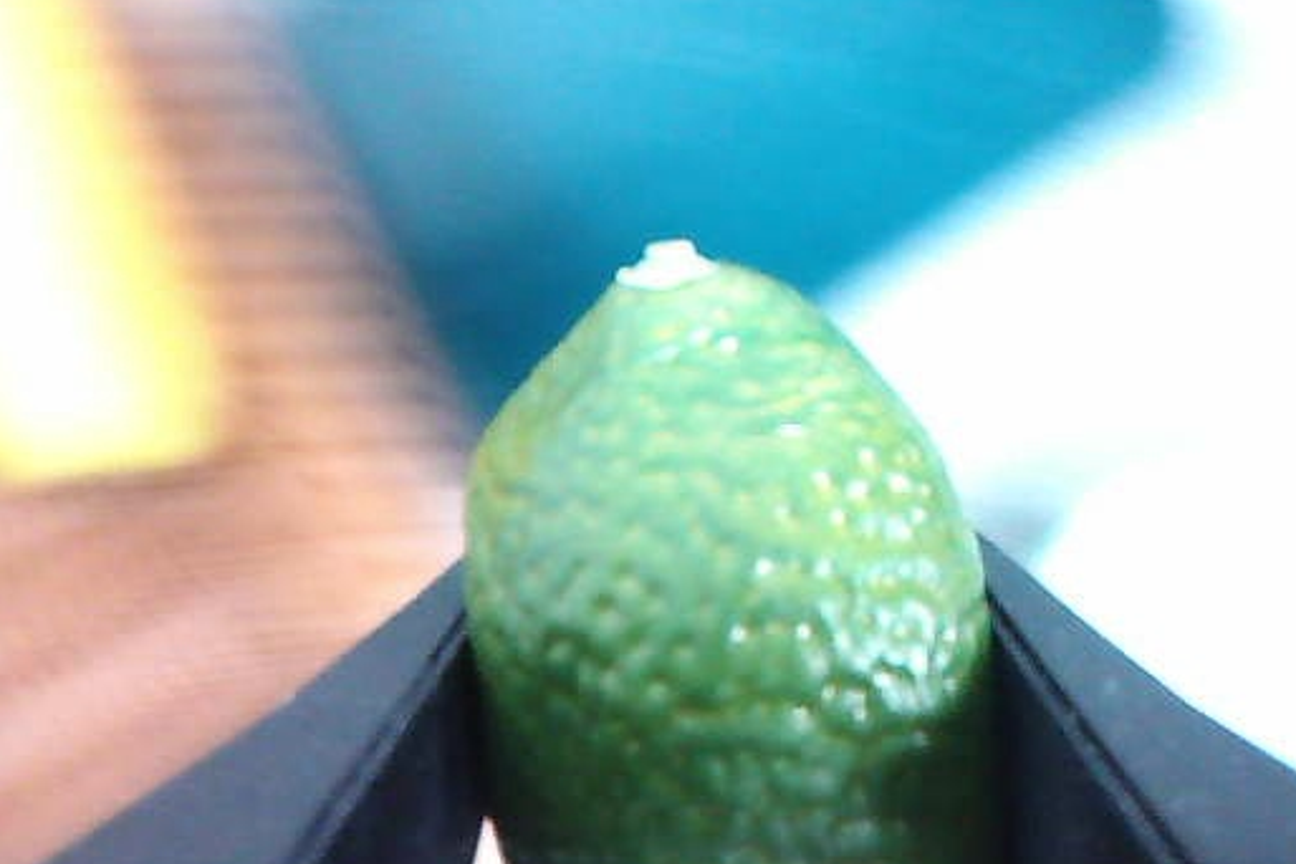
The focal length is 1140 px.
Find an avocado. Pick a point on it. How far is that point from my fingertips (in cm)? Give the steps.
Where the fingertips would meet: pixel (748, 567), depth ≈ 12.3 cm
Avocado: pixel (726, 569), depth ≈ 8.4 cm
Forward = object depth - fingertip depth = 8.4 - 12.3 = -3.9 cm
Right of the fingertips ≈ -0.2 cm
Down from the fingertips ≈ -0.9 cm
Total distance = √(forward² + right² + down²) = √((-3.9)² + (-0.2)² + (-0.9)²) = 4.0 cm
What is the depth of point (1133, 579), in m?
0.329
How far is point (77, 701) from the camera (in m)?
0.258
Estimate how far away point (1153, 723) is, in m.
0.083
